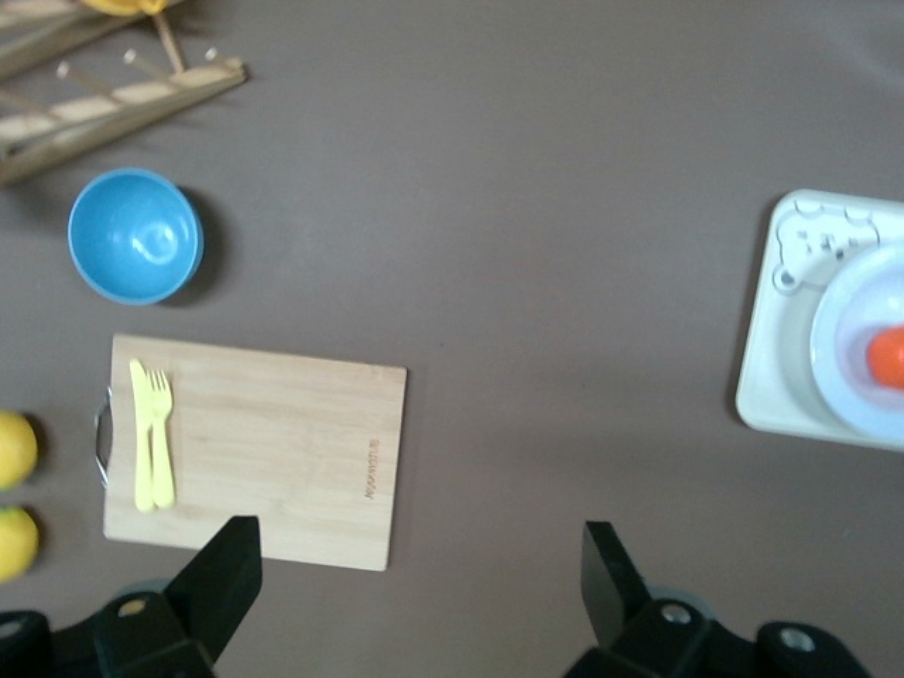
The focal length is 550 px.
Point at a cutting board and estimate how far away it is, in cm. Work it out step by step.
Pixel: (284, 438)
Edges: (113, 436), (396, 470)
Apparent span = sqrt((396 - 113)^2 + (470 - 436)^2) = 285 px
Physical span: about 32.5 cm
Depth = focal length * physical span / apparent span = 550 * 32.5 / 285 = 62.7 cm
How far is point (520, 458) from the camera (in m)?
0.630
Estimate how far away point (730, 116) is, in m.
0.593
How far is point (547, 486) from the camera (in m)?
0.633
